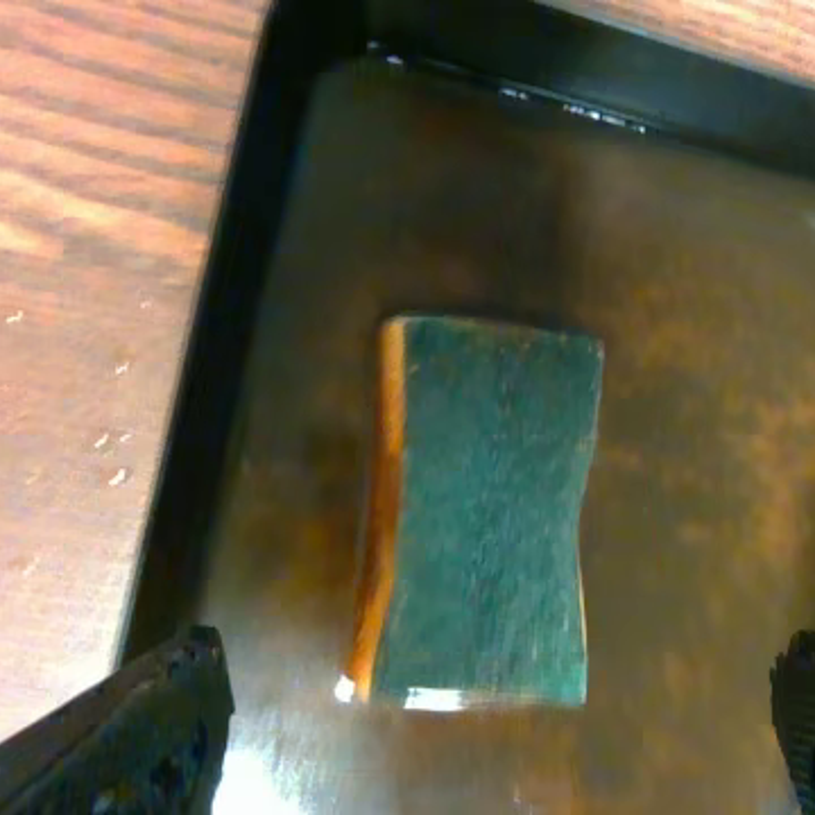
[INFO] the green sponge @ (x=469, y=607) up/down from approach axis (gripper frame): down by 4.1 cm
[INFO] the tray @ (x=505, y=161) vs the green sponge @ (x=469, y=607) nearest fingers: green sponge
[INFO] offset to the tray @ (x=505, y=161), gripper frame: right by 0.1 cm / up by 4.4 cm / forward by 14.2 cm
